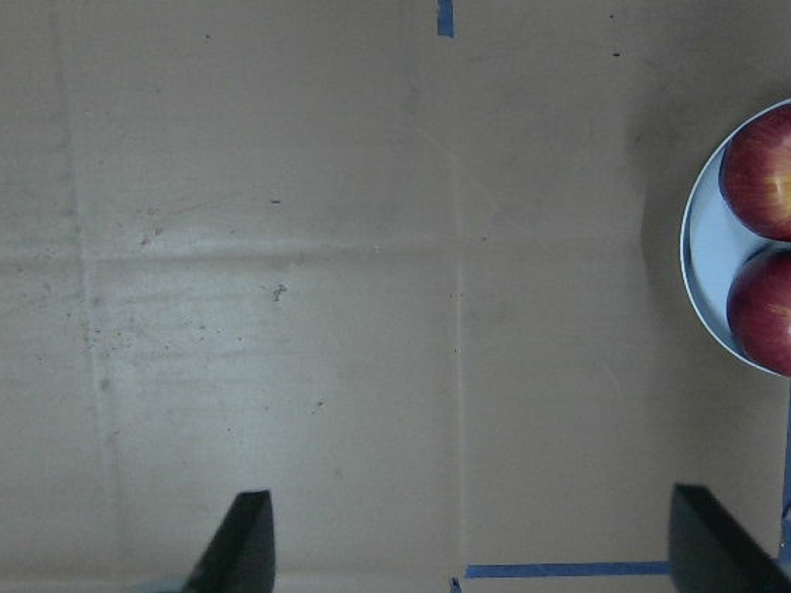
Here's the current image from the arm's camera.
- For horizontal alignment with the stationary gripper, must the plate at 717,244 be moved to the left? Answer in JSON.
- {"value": true}
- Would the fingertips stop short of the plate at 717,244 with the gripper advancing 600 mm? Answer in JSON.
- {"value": false}
